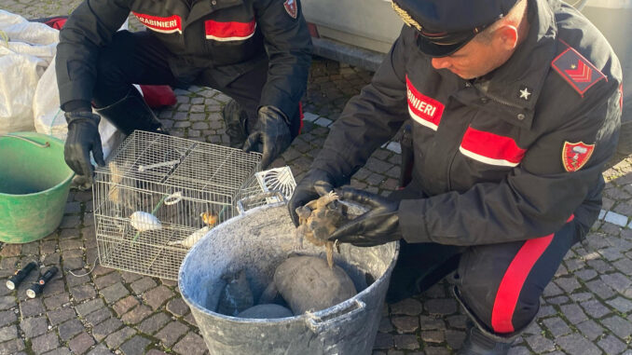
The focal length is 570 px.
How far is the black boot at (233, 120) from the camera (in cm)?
446.5
